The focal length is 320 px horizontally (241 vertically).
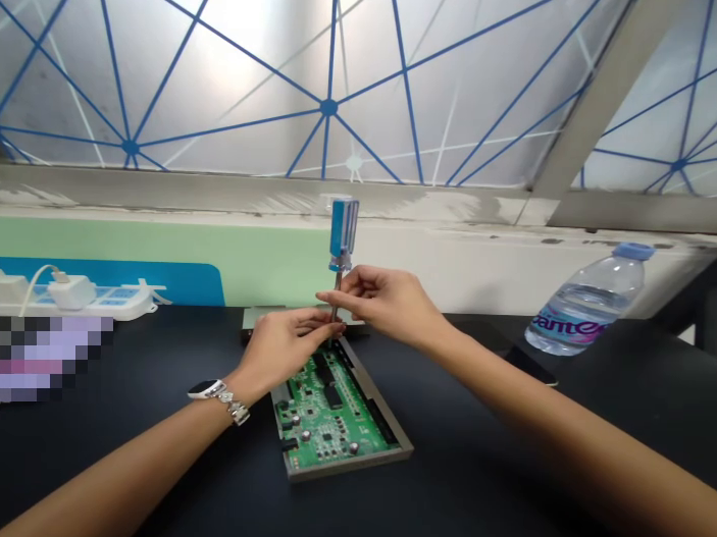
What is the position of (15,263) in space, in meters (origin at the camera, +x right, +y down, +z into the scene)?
(-0.509, -0.013, 0.415)

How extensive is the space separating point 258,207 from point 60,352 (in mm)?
360

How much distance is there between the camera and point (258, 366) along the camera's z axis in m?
0.27

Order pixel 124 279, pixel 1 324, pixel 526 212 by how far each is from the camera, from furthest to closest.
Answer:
1. pixel 526 212
2. pixel 124 279
3. pixel 1 324

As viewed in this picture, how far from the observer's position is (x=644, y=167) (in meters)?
0.61

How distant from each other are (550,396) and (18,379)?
1.675 ft

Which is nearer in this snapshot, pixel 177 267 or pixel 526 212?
pixel 177 267

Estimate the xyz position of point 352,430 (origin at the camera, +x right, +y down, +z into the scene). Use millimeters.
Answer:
(-5, 197, 277)

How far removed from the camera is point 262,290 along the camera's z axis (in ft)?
1.57

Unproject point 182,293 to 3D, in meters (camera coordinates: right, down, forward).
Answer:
(-0.281, 0.051, 0.475)

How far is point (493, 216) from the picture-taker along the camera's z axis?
1.803 ft

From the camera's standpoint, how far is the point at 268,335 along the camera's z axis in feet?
0.95

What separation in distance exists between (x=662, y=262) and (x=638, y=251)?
23.2 centimetres

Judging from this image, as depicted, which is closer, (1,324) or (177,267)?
(1,324)

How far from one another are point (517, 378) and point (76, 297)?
1.654ft

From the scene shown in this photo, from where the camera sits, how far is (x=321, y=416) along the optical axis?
286 millimetres

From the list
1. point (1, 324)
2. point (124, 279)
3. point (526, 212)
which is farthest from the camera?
point (526, 212)

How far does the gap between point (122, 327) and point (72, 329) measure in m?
0.06

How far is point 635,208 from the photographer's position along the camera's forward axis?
2.120 ft

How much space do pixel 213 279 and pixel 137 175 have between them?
0.723ft

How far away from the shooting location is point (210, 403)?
0.22 m

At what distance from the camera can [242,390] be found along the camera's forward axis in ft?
0.81
